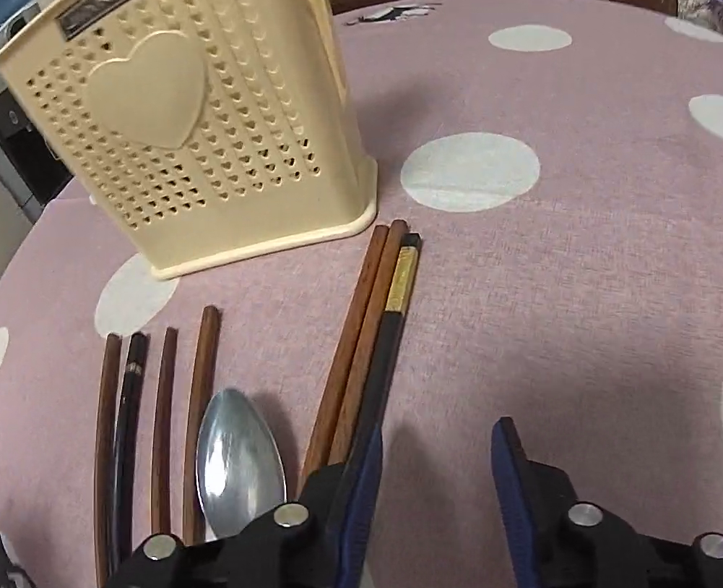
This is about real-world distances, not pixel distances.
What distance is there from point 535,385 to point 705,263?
0.301ft

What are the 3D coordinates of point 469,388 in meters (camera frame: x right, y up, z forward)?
(0.035, -0.031, 0.140)

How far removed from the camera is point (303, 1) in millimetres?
127

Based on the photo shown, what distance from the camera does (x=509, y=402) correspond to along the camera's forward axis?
133mm

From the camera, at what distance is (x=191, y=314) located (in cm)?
20.5

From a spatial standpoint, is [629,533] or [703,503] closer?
[629,533]

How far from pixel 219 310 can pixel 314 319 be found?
52 mm

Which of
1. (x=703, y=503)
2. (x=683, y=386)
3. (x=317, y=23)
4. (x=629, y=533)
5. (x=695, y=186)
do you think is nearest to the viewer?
(x=629, y=533)

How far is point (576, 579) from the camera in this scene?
0.058 metres

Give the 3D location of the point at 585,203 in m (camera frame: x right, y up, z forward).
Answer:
(0.098, 0.042, 0.177)

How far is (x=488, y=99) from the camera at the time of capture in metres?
0.254

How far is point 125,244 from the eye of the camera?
0.272 m

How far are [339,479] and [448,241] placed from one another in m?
0.120

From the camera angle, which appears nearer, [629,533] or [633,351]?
[629,533]

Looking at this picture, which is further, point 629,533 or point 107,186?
point 107,186

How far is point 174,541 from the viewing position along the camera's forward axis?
0.070 metres

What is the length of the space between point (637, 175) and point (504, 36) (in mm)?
217

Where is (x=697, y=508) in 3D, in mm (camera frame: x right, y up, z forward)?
(96, -63, 91)

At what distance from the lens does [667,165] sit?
0.179 meters

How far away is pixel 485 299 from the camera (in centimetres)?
16.1

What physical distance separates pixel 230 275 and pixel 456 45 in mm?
268

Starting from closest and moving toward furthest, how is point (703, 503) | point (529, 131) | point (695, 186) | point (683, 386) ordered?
1. point (703, 503)
2. point (683, 386)
3. point (695, 186)
4. point (529, 131)

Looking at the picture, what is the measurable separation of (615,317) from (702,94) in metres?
0.212
